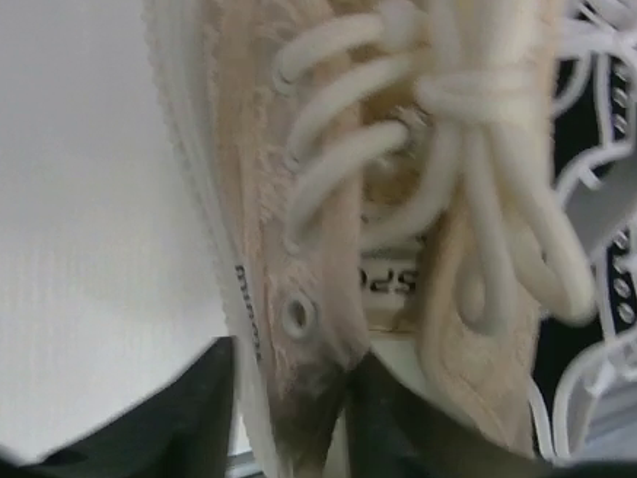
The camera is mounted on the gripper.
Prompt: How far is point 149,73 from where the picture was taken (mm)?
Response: 232 mm.

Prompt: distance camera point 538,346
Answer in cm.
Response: 35.5 cm.

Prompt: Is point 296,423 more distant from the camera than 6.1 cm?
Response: Yes.

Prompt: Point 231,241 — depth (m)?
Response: 0.123 m.

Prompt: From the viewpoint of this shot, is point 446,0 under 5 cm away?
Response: No.

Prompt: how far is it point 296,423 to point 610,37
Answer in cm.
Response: 27.4 cm.

